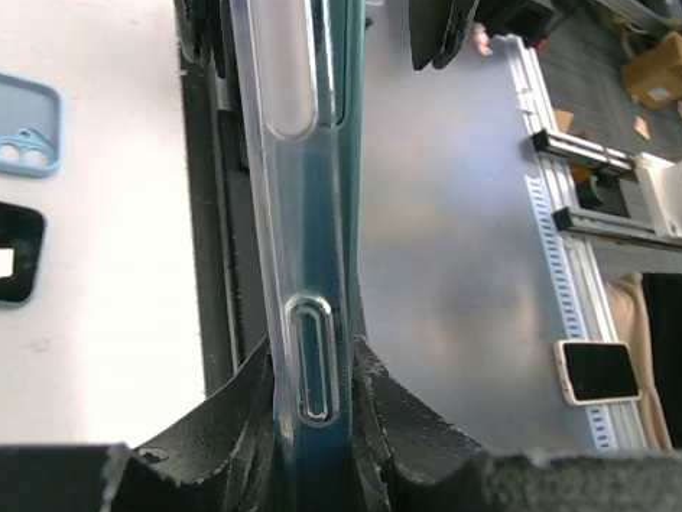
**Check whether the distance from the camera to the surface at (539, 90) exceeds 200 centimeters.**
no

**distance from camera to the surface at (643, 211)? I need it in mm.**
around 933 millimeters

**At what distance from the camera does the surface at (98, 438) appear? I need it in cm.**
around 36.3 centimeters

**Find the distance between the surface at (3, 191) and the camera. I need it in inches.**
around 14.9 inches

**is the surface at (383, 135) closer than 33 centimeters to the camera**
no

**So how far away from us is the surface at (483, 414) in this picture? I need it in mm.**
around 580 millimeters

